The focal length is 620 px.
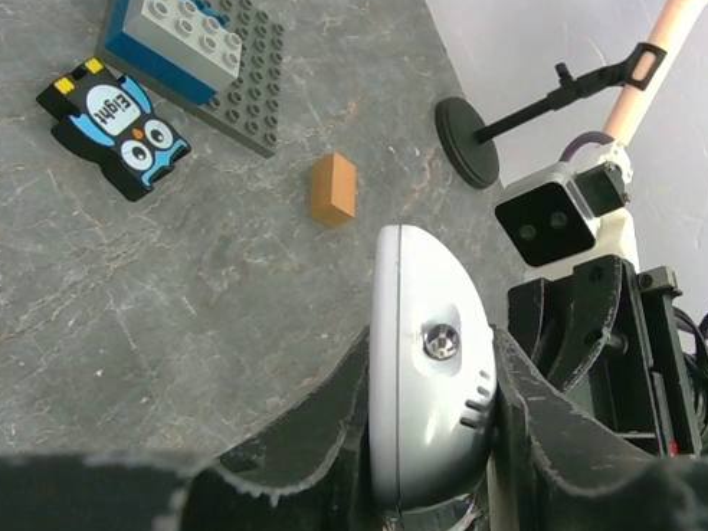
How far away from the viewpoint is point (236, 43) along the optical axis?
0.396 metres

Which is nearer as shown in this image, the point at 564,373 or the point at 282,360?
the point at 564,373

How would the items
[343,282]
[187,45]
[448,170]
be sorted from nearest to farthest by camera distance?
[187,45] → [343,282] → [448,170]

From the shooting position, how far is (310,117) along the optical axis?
519 mm

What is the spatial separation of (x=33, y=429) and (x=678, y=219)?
2.302 ft

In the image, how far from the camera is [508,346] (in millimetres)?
123

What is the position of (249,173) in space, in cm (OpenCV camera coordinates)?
(-7.0, -6.4, 44.4)

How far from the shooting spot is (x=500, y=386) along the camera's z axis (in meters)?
0.102

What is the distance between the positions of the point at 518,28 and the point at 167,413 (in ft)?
2.206

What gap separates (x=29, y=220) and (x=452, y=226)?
41.2 cm

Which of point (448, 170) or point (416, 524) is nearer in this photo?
point (416, 524)

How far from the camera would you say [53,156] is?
34.1 centimetres

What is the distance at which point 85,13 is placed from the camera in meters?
0.387

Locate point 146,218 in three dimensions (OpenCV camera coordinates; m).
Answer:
(-0.115, -0.027, 0.369)

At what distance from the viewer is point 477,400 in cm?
9.8

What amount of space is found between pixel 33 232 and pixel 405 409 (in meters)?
0.277

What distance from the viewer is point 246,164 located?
445 mm

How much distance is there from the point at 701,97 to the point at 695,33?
0.074m

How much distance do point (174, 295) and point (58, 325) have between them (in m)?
0.066

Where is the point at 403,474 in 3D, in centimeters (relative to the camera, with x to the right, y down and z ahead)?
(0.8, 3.2, 9.5)

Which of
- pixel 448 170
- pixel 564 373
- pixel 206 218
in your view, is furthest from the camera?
pixel 448 170

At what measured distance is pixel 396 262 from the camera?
104 mm

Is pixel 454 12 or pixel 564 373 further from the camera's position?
pixel 454 12
